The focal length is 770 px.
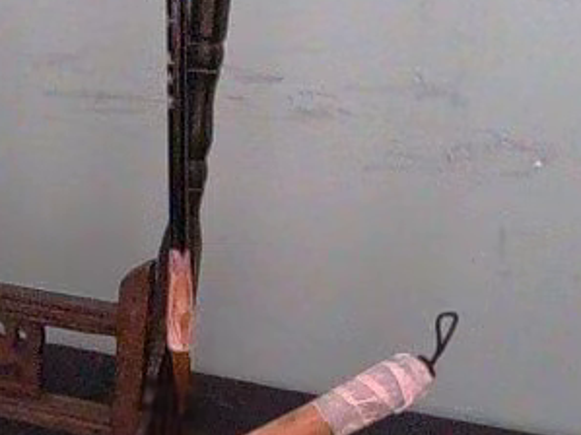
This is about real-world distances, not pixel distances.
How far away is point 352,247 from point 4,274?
21.8cm

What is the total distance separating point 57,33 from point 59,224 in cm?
11.1

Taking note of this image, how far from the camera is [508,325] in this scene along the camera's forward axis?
441mm

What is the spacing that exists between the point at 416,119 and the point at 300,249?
3.75 inches

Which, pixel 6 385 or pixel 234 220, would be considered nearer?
pixel 6 385

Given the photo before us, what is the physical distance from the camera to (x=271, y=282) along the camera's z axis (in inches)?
17.70

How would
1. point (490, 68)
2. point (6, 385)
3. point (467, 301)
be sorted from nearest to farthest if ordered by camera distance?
1. point (6, 385)
2. point (490, 68)
3. point (467, 301)

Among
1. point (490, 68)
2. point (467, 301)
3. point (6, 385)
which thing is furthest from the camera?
point (467, 301)

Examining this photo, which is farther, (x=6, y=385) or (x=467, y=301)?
(x=467, y=301)

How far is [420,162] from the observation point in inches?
16.64

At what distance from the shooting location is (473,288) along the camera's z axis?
0.438 metres

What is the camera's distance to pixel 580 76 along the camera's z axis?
40.3 centimetres

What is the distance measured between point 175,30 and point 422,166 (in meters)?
0.210

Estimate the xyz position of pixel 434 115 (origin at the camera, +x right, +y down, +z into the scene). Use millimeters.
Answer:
(74, -52, 415)

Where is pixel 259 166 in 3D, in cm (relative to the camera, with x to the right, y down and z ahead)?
(-1.8, -2.8, 43.2)

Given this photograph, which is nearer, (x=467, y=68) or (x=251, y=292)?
(x=467, y=68)

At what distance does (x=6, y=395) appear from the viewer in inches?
11.83

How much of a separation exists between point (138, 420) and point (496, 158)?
24.0 centimetres

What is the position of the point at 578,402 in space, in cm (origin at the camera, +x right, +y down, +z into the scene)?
(16.3, 10.6, 44.8)

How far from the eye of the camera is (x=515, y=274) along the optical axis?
433 millimetres

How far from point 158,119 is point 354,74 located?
0.361 ft

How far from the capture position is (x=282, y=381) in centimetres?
46.3

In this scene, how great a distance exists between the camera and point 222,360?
46.4 cm
